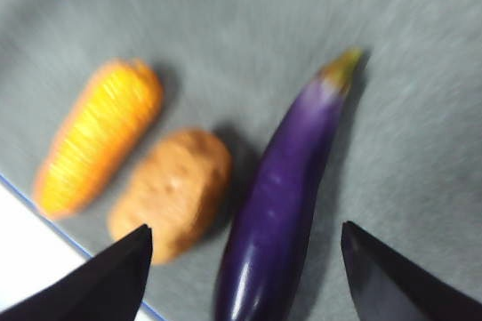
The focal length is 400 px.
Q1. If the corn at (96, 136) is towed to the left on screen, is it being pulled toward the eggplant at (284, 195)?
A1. no

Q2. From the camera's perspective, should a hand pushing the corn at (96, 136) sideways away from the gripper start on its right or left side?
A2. right

